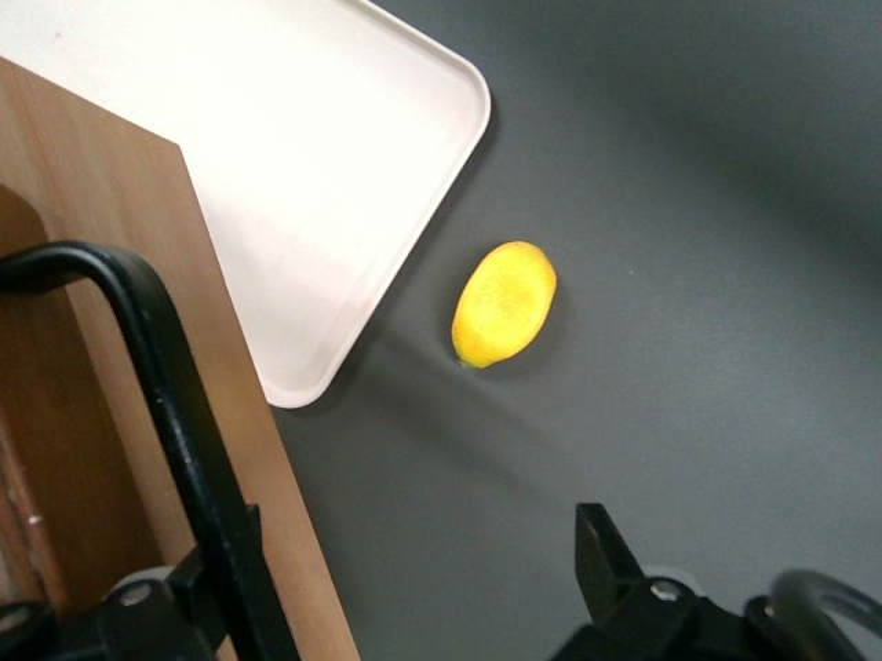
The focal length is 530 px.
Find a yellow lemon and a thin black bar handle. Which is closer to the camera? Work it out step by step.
Yellow lemon: pixel (505, 305), depth: about 32.4 cm
Thin black bar handle: pixel (152, 358), depth: about 10.8 cm
Comparison: 10.8 < 32.4
Closer to the camera: thin black bar handle
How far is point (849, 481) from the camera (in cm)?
34.5
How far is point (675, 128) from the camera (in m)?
0.340
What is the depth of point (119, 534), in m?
0.127
